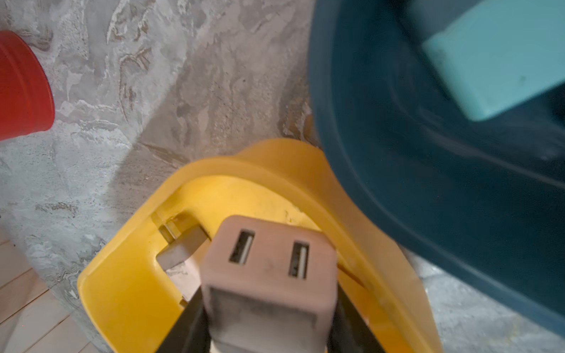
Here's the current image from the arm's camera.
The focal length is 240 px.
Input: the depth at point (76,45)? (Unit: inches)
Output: 7.1 inches.
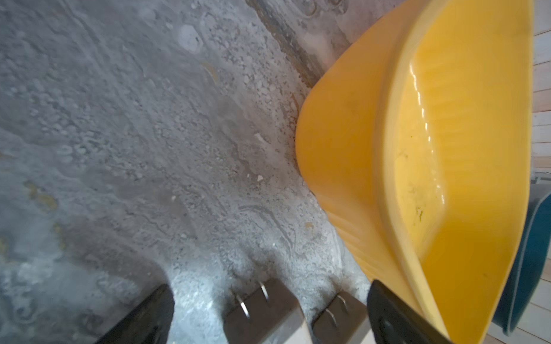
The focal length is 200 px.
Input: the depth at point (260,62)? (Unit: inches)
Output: 4.2 inches.
